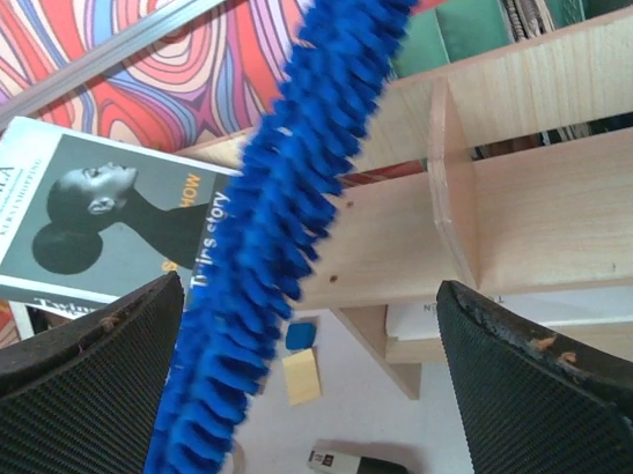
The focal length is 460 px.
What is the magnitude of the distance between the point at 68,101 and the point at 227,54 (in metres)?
0.290

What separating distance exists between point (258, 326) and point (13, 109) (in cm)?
74.2

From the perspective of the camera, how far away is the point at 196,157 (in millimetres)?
494

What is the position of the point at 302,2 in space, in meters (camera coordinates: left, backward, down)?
(0.020, -0.652, -0.336)

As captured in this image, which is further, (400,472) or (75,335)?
(400,472)

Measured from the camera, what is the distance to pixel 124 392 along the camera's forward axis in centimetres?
10.4

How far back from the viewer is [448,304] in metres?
0.139

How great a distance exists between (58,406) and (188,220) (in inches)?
15.23

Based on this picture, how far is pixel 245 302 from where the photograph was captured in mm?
241

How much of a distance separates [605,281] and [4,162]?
0.510 m

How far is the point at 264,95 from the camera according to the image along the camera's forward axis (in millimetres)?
766

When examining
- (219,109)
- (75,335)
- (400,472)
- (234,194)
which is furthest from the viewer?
(219,109)

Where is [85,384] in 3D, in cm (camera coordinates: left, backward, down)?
(4.4, -8.6, 2.8)

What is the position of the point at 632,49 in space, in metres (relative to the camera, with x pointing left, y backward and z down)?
(-0.216, -0.311, -0.129)

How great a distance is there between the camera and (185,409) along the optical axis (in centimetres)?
24.1

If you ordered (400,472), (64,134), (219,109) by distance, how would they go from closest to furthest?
(64,134)
(400,472)
(219,109)

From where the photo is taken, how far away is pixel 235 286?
242 millimetres

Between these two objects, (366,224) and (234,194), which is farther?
(366,224)

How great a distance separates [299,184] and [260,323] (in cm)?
7.7

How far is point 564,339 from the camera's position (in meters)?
0.096

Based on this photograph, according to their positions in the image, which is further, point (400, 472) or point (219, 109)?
point (219, 109)

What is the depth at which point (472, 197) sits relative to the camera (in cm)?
40.5

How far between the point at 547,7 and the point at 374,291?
18.69 inches
